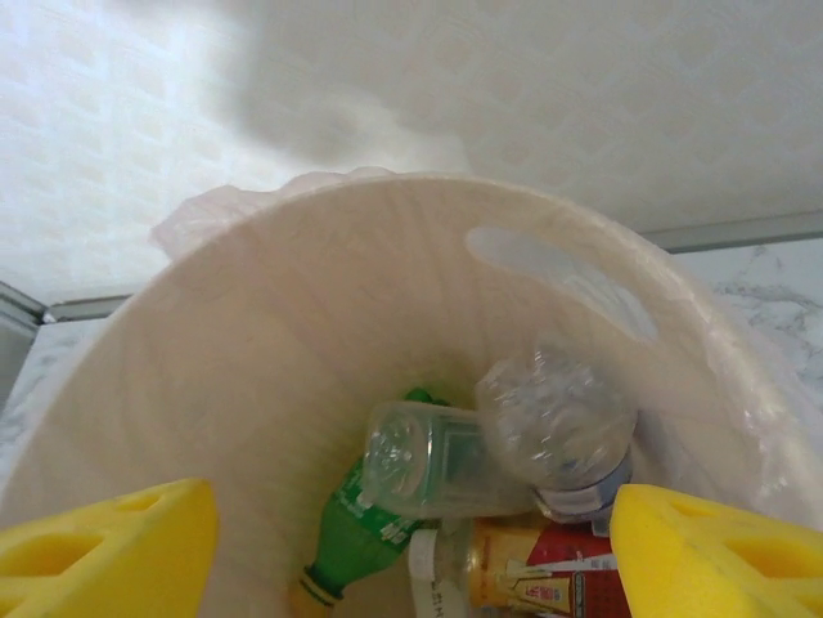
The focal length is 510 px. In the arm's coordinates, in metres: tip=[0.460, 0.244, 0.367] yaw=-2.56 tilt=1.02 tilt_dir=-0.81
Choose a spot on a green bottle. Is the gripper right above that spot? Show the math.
Green bottle: pixel (364, 537)
Where the gripper would land: (525, 587)
Error right in the picture ≈ -0.100 m
Error up in the picture ≈ 0.030 m
Picture right, in the arm's axes = (cos(yaw), sin(yaw)) = (cos(-2.56), sin(-2.56)) = (-0.836, -0.549)
Picture up, in the arm's axes = (-sin(yaw), cos(yaw)) = (0.549, -0.836)
Move = error right × picture right + error up × picture up = -0.100 × (-0.836, -0.549) + 0.030 × (0.549, -0.836) = (0.100, 0.030) m
Target = tip + move = (0.460, 0.244) + (0.100, 0.030) = (0.560, 0.274) m
Length of the move = √(0.100² + 0.030²) = 0.104 m
Lined up (within 0.02 m)? 0.104 ≥ 0.02, so no
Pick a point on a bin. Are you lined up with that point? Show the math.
Bin: pixel (241, 372)
Where the gripper would land: (525, 587)
Error right in the picture ≈ -0.125 m
Error up in the picture ≈ 0.093 m
Picture right, in the arm's axes = (cos(yaw), sin(yaw)) = (cos(-2.56), sin(-2.56)) = (-0.836, -0.549)
Picture up, in the arm's axes = (-sin(yaw), cos(yaw)) = (0.549, -0.836)
Move = error right × picture right + error up × picture up = -0.125 × (-0.836, -0.549) + 0.093 × (0.549, -0.836) = (0.156, -0.009) m
Target = tip + move = (0.460, 0.244) + (0.156, -0.009) = (0.616, 0.235) m
Length of the move = √(0.156² + (-0.009)²) = 0.156 m
Lined up (within 0.02 m)? 0.156 ≥ 0.02, so no
